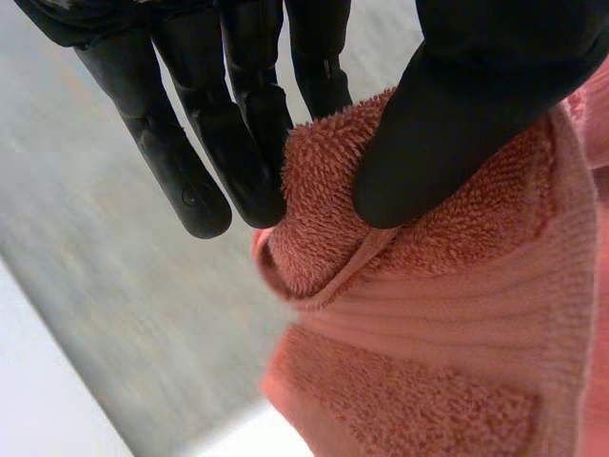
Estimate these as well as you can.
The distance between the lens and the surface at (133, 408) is 23.2 inches.
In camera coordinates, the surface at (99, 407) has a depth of 22.3 inches.
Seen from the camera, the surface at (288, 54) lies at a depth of 24.7 inches.
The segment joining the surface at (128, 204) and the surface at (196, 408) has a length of 13.7 inches.
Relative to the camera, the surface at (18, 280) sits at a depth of 22.1 inches.
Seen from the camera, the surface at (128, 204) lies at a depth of 23.1 inches.
